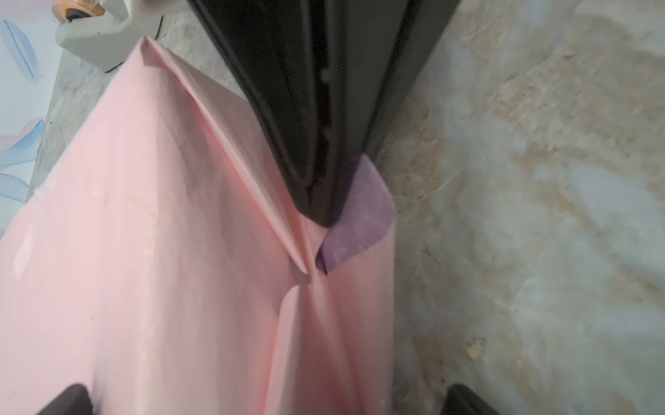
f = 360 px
the spot at (601, 40) → the spot at (533, 255) length (m): 0.059
the spot at (38, 207) distance from the spot at (85, 383) (m): 0.092
the spot at (33, 322) ↔ the spot at (528, 222) distance (m): 0.174
